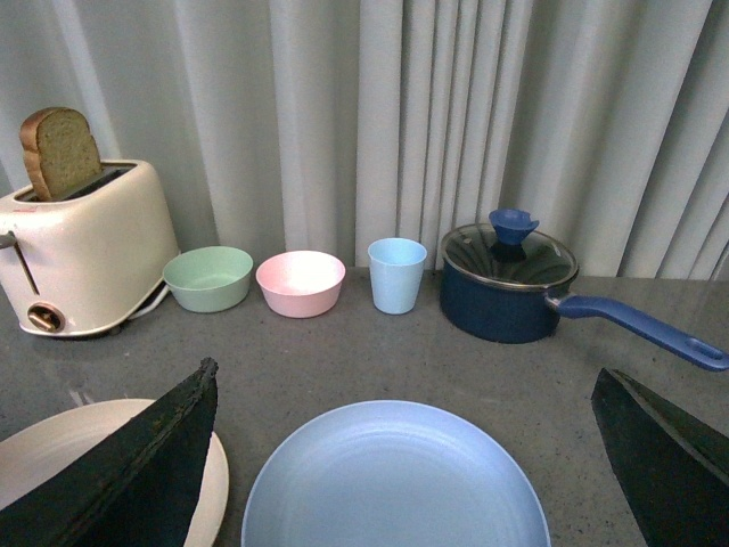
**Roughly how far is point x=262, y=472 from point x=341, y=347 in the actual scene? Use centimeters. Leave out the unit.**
20.4

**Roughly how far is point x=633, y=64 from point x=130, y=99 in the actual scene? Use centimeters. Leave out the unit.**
63.9

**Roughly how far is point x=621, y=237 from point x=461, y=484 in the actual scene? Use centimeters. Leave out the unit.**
46.1

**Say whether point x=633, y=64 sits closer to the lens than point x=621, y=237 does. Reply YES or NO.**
YES

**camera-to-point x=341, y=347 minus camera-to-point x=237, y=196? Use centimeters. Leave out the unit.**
-11.2

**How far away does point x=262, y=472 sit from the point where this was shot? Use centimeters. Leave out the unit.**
35.6

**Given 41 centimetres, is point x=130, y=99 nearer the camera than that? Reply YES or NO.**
NO

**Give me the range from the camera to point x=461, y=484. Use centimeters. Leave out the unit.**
37.8

